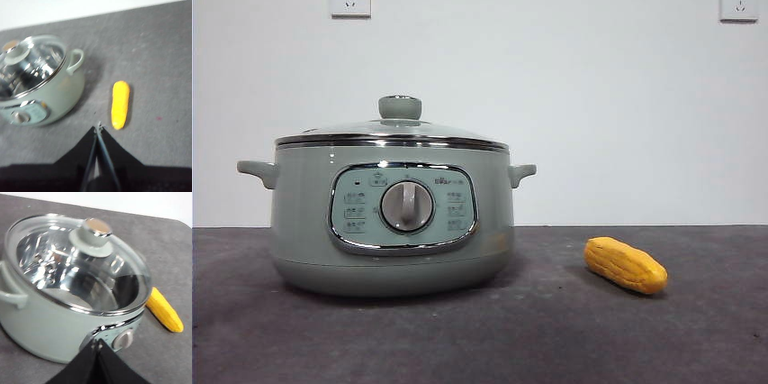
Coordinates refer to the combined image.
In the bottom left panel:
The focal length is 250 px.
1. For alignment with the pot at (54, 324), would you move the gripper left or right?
Left.
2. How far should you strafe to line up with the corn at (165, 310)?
Right: 15.3 centimetres.
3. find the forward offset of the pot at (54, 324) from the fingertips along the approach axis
~17.1 centimetres.
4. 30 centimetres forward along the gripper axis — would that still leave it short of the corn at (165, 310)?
Yes.
